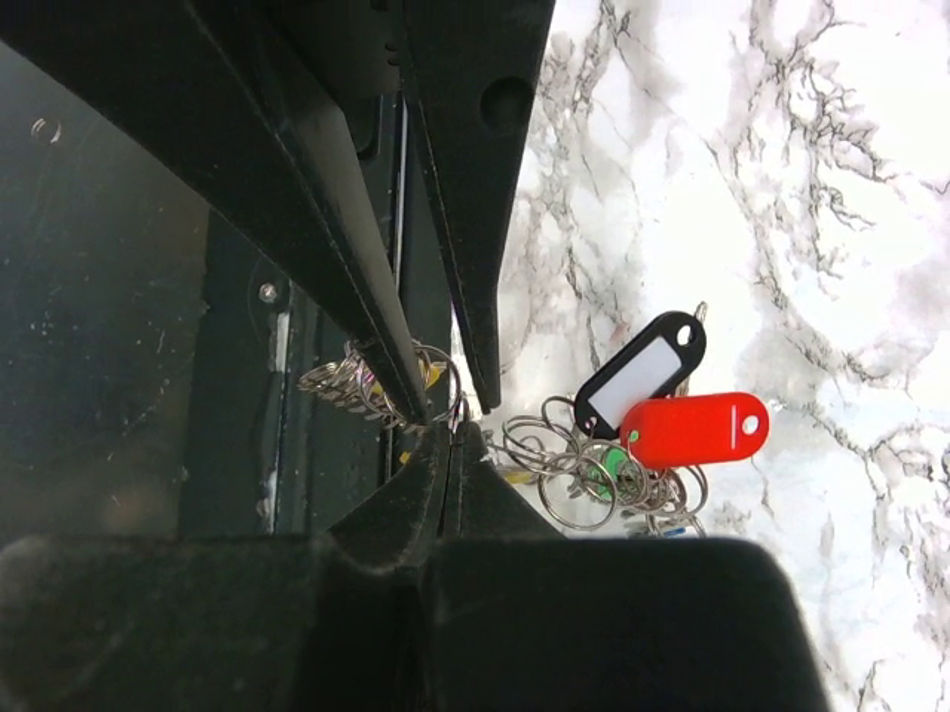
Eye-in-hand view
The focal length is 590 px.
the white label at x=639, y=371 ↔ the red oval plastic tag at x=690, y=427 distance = 2.3 cm.
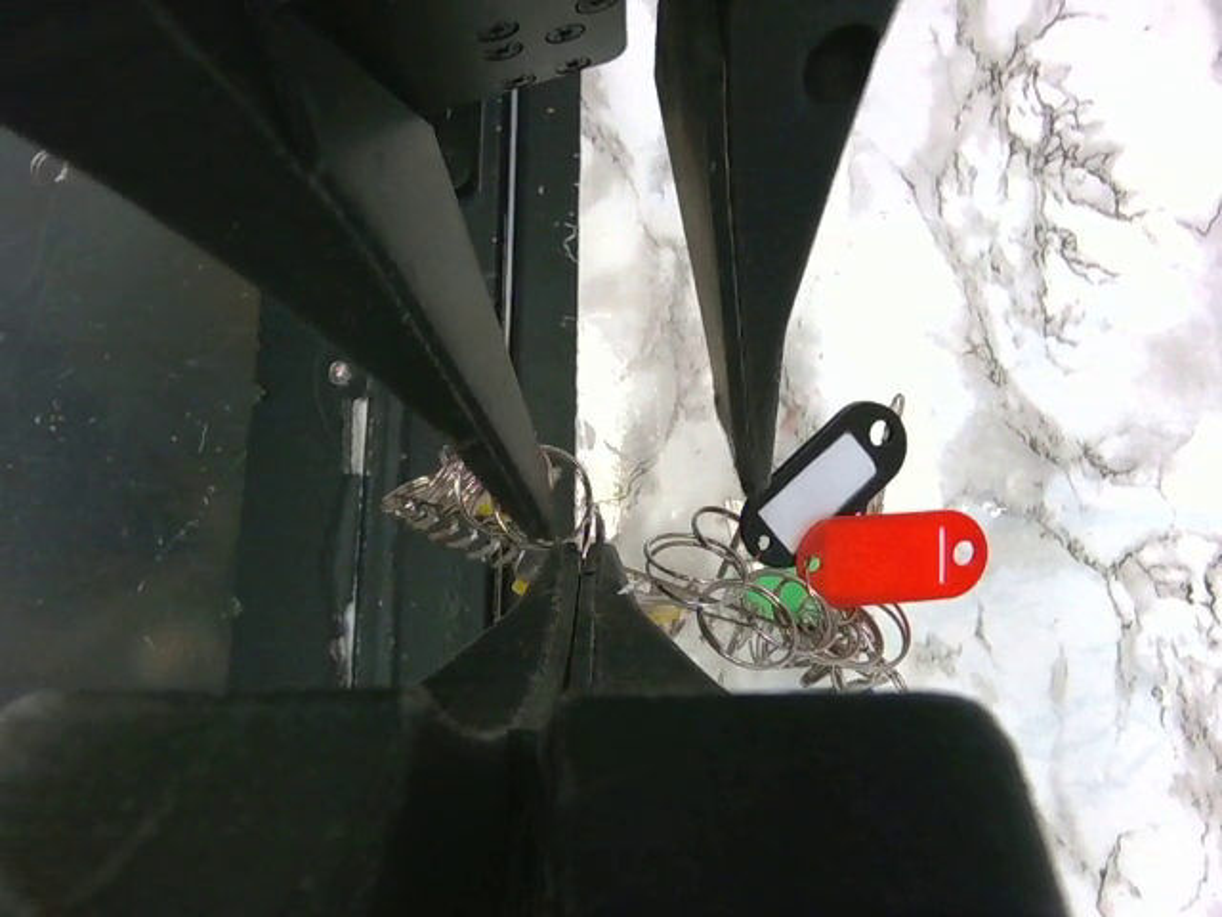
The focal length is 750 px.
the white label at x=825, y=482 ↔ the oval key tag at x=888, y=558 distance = 2.3 cm.
